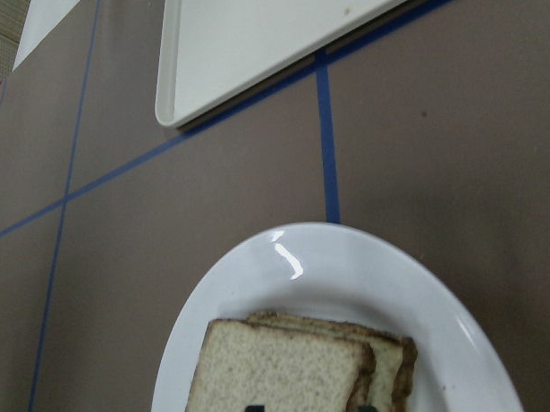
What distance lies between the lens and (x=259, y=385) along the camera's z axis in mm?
215

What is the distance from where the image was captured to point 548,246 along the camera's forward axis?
19.1 centimetres

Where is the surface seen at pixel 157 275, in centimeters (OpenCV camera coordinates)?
(-10.6, 6.3, 37.6)

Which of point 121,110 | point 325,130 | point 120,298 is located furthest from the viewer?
point 121,110

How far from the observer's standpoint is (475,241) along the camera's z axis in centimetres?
21.2

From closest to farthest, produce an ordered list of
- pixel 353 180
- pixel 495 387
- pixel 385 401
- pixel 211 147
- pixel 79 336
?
pixel 495 387
pixel 385 401
pixel 353 180
pixel 211 147
pixel 79 336

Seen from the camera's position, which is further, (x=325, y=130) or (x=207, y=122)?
(x=207, y=122)

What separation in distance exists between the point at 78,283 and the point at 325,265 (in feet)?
1.139

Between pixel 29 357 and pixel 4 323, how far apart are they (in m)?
0.111

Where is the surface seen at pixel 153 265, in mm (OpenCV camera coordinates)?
(-113, 55, 384)

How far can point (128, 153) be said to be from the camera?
470 mm

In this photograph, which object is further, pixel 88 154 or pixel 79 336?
pixel 88 154

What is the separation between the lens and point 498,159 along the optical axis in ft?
0.706

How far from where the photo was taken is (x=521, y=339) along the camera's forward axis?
18.8 centimetres

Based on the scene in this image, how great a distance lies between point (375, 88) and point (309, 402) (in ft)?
0.646

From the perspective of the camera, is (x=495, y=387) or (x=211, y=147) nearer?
(x=495, y=387)

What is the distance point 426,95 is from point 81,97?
51.9 cm

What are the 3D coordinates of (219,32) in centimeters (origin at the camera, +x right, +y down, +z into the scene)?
(-5.5, -17.2, 41.0)

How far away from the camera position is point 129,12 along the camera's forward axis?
572 mm

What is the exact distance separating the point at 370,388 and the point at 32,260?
1.731 feet

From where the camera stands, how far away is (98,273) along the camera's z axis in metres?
0.444

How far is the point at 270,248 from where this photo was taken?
254 millimetres

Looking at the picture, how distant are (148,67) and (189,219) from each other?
0.755ft
